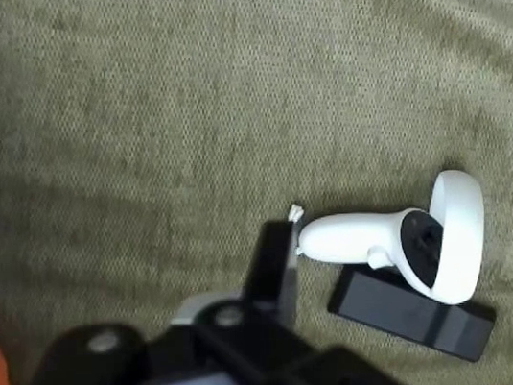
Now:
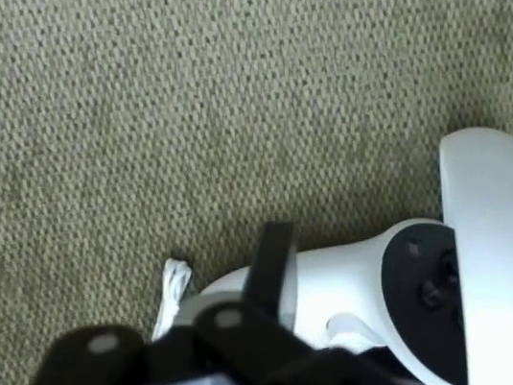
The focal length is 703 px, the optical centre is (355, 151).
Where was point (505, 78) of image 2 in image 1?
[473, 148]
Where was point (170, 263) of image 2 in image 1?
[294, 206]
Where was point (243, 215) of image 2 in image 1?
[334, 189]
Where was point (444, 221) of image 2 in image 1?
[429, 212]
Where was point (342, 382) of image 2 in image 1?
on the gripper
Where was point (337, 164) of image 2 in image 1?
[386, 174]
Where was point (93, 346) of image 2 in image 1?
on the gripper
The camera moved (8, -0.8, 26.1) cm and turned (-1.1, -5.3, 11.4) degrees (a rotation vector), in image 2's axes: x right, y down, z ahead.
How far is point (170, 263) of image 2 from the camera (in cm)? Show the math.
Match in image 1: (294, 206)
Lens distortion: small
With the camera's turn undone = (294, 206) rotated by (1.1, 5.3, -11.4) degrees = (369, 197)
Parallax in x = 369 - 170 = 199 px
Pixels from centre = 369 - 355 = 14 px
Depth = (focal length * move right - pixels from centre * move ahead) / parallax = (703 * 8 - 14 * 26.1) / 199 = (5624 - 365.4) / 199 = 5258.6 / 199 = 26.4 cm
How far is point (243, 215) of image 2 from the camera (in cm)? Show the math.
Match in image 1: (334, 189)
Lens distortion: small
With the camera's turn undone = (334, 189) rotated by (1.1, 5.3, -11.4) degrees = (405, 173)
Parallax in x = 405 - 243 = 162 px
Pixels from centre = 405 - 355 = 50 px
Depth = (focal length * move right - pixels from centre * move ahead) / parallax = (703 * 8 - 50 * 26.1) / 162 = (5624 - 1305) / 162 = 4319 / 162 = 26.7 cm
